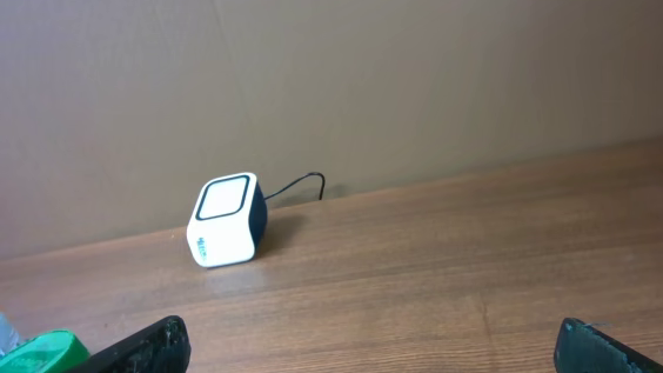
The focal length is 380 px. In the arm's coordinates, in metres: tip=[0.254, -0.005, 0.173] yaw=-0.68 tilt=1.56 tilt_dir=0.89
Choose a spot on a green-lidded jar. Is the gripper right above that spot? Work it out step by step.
Green-lidded jar: at (53, 353)
Going straight down, the gripper lands: below the image
Error right in the image ~ -0.275 m
Error up in the image ~ 0.139 m
Image right, in the arm's axes = (cos(yaw), sin(yaw)) = (cos(-0.68), sin(-0.68)) = (0.778, -0.629)
Image up, in the arm's axes = (-sin(yaw), cos(yaw)) = (0.629, 0.778)
Move = error right * image right + error up * image up = -0.275 * (0.778, -0.629) + 0.139 * (0.629, 0.778) = (-0.127, 0.281) m
New position = tip + move = (0.254, -0.005) + (-0.127, 0.281) = (0.127, 0.276) m
Length of the move = sqrt((-0.127)**2 + 0.281**2) = 0.308 m
Lined up (within 0.02 m)? 0.308 >= 0.02, so no
